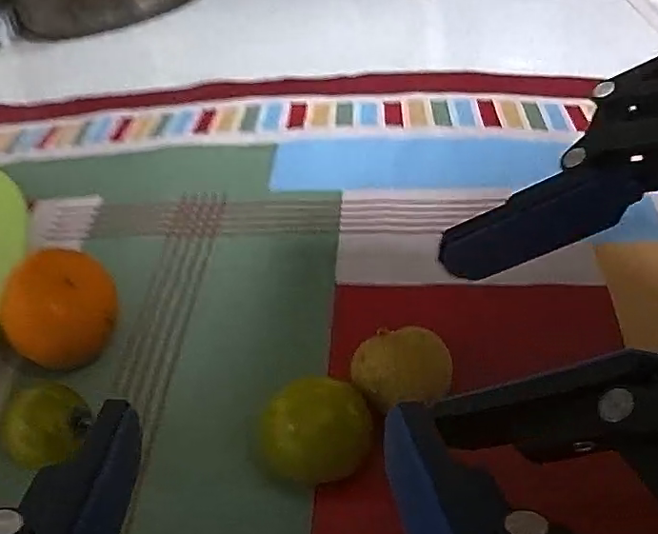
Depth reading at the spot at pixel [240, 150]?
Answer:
about 10.9 inches
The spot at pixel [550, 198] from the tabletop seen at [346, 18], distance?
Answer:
about 12.0 inches
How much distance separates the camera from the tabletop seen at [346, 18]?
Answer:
about 15.7 inches
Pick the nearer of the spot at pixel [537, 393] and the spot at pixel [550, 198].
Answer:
the spot at pixel [537, 393]
